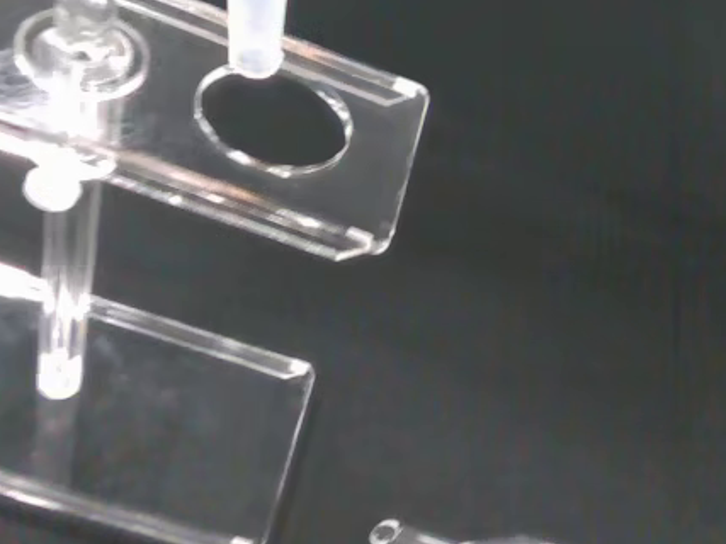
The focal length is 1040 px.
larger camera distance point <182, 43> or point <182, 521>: Point <182, 521>
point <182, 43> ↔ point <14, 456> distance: 0.204 m
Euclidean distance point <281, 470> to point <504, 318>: 0.153 m
